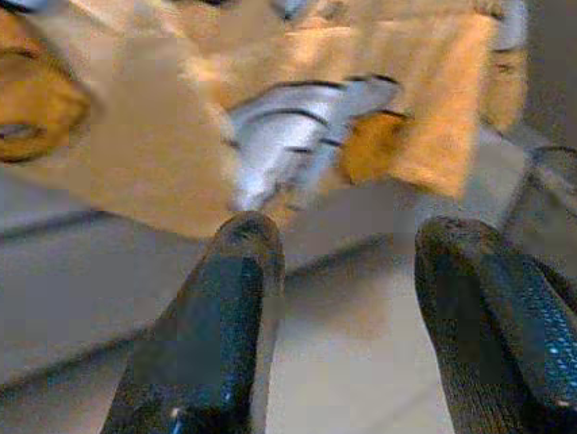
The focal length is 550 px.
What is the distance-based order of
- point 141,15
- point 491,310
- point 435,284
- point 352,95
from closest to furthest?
point 491,310 → point 435,284 → point 141,15 → point 352,95

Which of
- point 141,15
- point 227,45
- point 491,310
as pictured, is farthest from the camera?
point 227,45

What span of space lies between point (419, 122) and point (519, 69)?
0.847 ft

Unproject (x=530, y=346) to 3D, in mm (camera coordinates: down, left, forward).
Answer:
(15, -28, 63)

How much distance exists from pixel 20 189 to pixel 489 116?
708 millimetres

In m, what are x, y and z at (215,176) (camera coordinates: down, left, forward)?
(-0.037, 0.066, 0.505)

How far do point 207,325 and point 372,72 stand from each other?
1.958 feet

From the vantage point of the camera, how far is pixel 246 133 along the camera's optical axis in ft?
1.85

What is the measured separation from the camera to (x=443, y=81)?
0.71 metres

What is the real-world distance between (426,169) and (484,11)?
0.721 ft

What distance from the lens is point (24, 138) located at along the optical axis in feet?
1.33

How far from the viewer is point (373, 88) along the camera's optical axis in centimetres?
64.5

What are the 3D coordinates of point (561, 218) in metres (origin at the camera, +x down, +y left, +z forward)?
(0.002, -0.421, 0.832)

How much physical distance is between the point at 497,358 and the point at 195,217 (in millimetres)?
480

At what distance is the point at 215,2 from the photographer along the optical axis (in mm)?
451

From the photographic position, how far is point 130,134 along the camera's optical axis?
429 mm

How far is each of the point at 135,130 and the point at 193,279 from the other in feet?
1.23

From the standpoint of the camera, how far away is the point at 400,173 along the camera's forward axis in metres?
0.78

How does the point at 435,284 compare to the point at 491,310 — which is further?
the point at 435,284

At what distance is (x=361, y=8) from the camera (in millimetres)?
554

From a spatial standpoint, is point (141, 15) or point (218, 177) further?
point (218, 177)

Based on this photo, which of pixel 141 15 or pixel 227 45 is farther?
pixel 227 45

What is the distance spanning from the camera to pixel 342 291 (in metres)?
0.90
